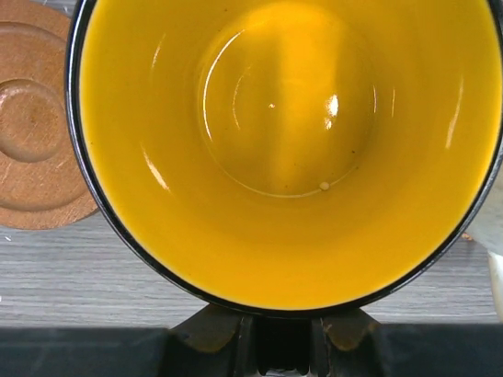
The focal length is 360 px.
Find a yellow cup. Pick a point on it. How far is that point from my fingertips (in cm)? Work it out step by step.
Where the fingertips would meet: pixel (284, 268), depth: about 14.9 cm
Yellow cup: pixel (289, 154), depth: about 14.8 cm
Forward = object depth - fingertip depth = 14.8 - 14.9 = -0.1 cm
Right of the fingertips: about 0.2 cm
Down from the fingertips: about -4.7 cm
Total distance = sqrt(forward^2 + right^2 + down^2) = sqrt((-0.1)^2 + 0.2^2 + (-4.7)^2) = 4.7 cm
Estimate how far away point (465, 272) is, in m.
0.204
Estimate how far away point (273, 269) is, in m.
0.096
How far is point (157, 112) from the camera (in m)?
0.104
